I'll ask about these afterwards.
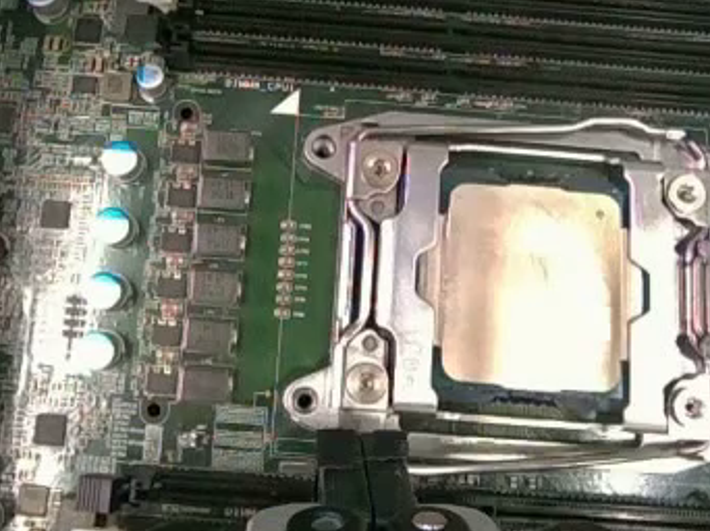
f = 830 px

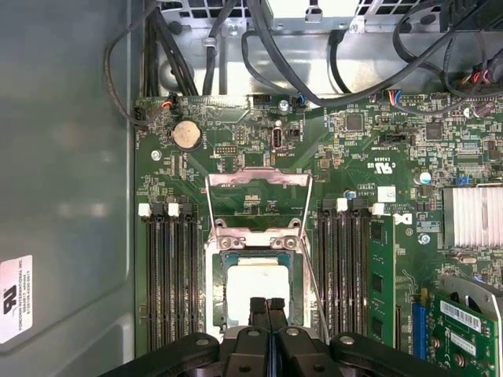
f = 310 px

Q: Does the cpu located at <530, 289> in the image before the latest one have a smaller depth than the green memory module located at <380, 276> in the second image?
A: yes
